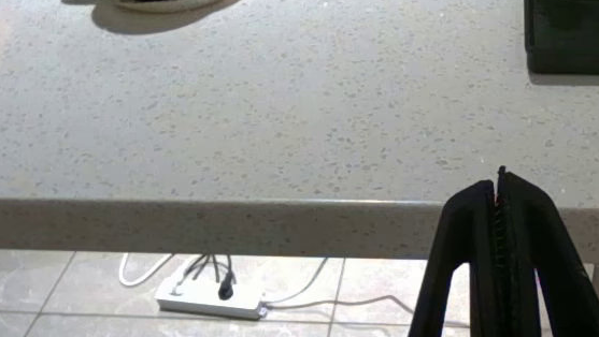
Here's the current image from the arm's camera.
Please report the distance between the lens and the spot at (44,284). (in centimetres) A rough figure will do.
It's roughly 149 cm from the lens.
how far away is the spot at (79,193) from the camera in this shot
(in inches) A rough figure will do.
15 in from the camera.
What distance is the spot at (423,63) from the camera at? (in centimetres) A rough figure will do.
It's roughly 42 cm from the lens.
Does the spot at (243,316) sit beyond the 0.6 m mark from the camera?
yep
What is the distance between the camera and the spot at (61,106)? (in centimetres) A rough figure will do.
That's 44 cm.
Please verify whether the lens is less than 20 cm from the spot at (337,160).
nope
